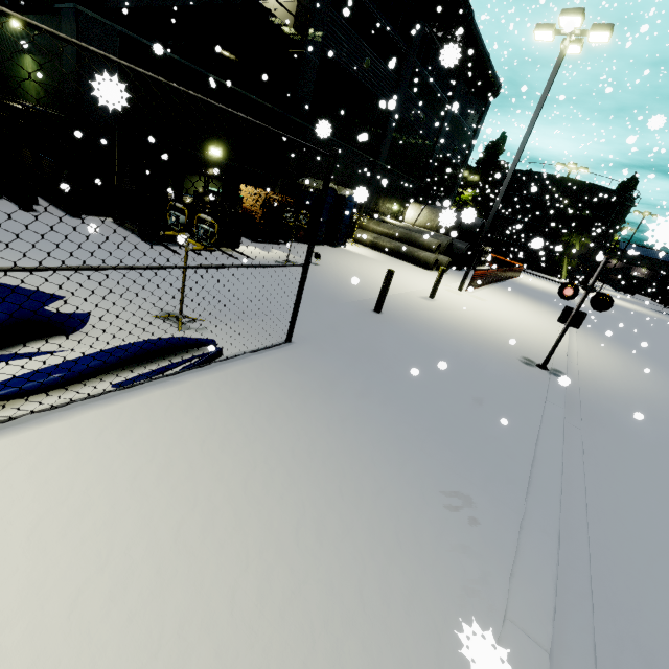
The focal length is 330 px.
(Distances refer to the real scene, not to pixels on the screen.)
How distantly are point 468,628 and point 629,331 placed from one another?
85.7 feet

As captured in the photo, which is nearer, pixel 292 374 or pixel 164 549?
pixel 164 549

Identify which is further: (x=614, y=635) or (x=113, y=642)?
(x=614, y=635)

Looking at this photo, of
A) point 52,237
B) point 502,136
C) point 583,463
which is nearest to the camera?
point 583,463

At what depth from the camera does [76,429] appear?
10.0 feet

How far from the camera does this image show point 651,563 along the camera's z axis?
12.6 ft

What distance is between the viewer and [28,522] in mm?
2281

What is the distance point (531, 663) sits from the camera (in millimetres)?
2305

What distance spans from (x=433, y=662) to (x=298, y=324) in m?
5.26

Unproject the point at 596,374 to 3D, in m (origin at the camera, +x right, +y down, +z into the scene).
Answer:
(7.95, 1.22, 10.16)

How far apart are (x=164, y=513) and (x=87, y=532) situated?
481mm

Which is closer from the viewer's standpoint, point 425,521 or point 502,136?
point 425,521

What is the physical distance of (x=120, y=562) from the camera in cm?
221

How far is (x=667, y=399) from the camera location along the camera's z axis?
32.2 ft

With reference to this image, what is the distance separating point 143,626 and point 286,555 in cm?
96

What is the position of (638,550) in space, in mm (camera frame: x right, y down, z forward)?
(3599, 2559, 3965)

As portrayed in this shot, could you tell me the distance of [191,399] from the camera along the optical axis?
12.5 ft

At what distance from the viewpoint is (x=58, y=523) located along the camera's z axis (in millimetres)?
2332

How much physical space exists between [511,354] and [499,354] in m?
0.56

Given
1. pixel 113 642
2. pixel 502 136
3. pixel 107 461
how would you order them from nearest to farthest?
pixel 113 642
pixel 107 461
pixel 502 136

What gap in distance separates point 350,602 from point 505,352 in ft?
25.8

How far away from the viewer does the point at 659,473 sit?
18.9 ft

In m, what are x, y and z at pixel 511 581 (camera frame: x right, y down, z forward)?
(1.50, 2.09, 2.83)
